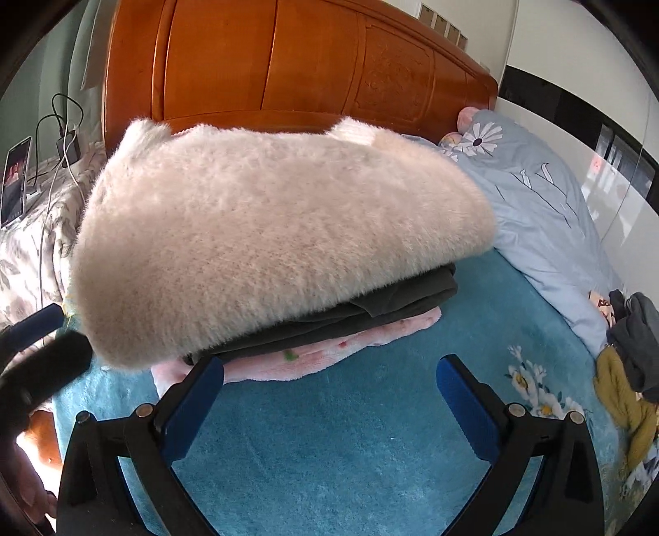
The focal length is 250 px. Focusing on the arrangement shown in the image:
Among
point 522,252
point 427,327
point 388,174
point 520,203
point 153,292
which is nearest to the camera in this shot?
point 153,292

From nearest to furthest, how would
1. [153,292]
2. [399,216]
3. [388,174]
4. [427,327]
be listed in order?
[153,292] → [399,216] → [388,174] → [427,327]

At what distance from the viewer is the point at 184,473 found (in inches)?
4.97

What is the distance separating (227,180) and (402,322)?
201 millimetres

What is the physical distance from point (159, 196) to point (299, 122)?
624 millimetres

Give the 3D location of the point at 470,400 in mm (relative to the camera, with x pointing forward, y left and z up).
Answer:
(74, -51, -43)

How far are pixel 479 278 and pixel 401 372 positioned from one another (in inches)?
9.61

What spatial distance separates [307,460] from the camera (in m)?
0.159

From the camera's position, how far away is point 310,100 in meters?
0.558

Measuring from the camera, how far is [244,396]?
18.6 centimetres

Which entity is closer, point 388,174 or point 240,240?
point 240,240

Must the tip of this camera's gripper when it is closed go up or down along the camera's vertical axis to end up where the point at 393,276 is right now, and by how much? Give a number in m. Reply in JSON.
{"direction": "up", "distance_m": 0.040}

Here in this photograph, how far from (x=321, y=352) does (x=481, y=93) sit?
1352mm

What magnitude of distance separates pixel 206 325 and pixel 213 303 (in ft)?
0.035

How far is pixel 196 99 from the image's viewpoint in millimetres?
412

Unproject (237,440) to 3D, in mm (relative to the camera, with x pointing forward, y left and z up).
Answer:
(159, 71, -121)

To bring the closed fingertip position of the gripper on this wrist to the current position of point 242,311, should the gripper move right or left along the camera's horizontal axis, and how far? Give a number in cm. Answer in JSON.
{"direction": "left", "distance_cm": 3.7}

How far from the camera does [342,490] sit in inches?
5.71

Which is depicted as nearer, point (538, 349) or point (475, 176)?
point (538, 349)

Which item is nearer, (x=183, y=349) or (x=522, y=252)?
(x=183, y=349)

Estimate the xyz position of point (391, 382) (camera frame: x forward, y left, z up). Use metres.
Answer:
(0.222, -0.059, -0.093)

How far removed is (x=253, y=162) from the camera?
130mm

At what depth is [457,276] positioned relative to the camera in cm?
35.8

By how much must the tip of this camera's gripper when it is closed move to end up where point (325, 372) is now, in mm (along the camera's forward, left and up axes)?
(88, 5, -44)

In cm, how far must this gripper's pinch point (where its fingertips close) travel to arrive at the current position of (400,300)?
8.2

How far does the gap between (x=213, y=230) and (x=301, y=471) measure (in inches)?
6.90

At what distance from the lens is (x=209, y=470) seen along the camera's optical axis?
0.442ft
